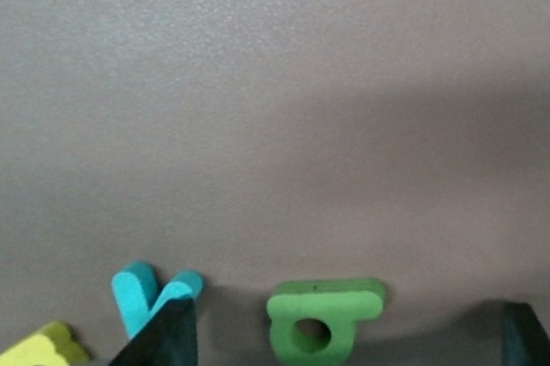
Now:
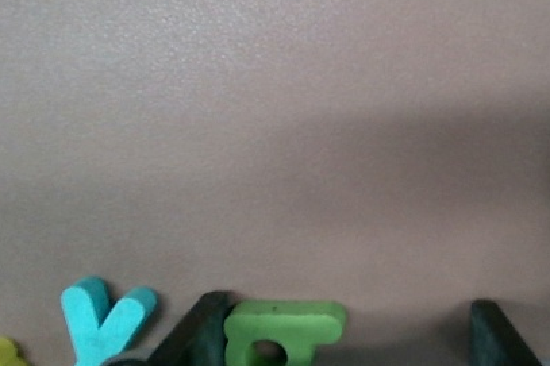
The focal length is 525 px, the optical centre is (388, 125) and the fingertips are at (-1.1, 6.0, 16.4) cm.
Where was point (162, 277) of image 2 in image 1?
[207, 260]
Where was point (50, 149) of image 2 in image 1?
[93, 138]
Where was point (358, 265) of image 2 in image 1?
[398, 242]
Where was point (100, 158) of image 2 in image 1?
[142, 146]
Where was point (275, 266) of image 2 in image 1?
[315, 246]
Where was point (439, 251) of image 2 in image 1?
[480, 227]
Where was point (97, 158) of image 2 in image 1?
[139, 146]
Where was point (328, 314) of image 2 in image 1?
[369, 290]
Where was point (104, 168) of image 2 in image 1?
[146, 155]
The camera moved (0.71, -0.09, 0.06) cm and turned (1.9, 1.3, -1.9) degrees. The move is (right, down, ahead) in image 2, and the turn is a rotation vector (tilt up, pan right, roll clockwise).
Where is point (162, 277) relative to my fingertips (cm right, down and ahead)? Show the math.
In image 1: (207, 260)
Lens distortion: small
With the camera's turn undone = (207, 260) rotated by (-1.9, -1.3, 1.9) degrees = (187, 274)
Disparity in x = 187 - 162 = 25 px
Pixels from centre = 187 - 388 = -201 px
Depth = (focal length * move right - pixels from centre * move ahead) / disparity = (525 * 0.71 - (-201) * 0.06) / 25 = (372.75 - (-12.06)) / 25 = 384.81 / 25 = 15.4 cm
Right of the camera = (x - centre x) * depth / focal length = (162 - 388) * 15.4 / 525 = -6.6 cm
Down from the camera = (y - centre y) * depth / focal length = (277 - 125) * 15.4 / 525 = 4.5 cm
Offset = (right, down, depth) - fingertips = (-6.6, 4.5, 15.4) - (-1.1, 6.0, 16.4) = (-5.5, -1.5, -1.0) cm
Between the fingers? no
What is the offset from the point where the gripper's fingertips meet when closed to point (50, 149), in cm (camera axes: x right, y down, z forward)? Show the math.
In image 1: (93, 138)
Lens distortion: small
With the camera's turn undone = (93, 138) rotated by (-1.9, -1.3, 1.9) degrees = (76, 146)
Disparity in x = 76 - 50 = 26 px
Pixels from centre = 76 - 388 = -312 px
Depth = (focal length * move right - pixels from centre * move ahead) / disparity = (525 * 0.71 - (-312) * 0.06) / 26 = (372.75 - (-18.72)) / 26 = 391.47 / 26 = 15.1 cm
Right of the camera = (x - centre x) * depth / focal length = (50 - 388) * 15.1 / 525 = -9.7 cm
Down from the camera = (y - centre y) * depth / focal length = (149 - 125) * 15.1 / 525 = 0.7 cm
Offset = (right, down, depth) - fingertips = (-9.7, 0.7, 15.1) - (-1.1, 6.0, 16.4) = (-8.6, -5.3, -1.3) cm
Between the fingers? no
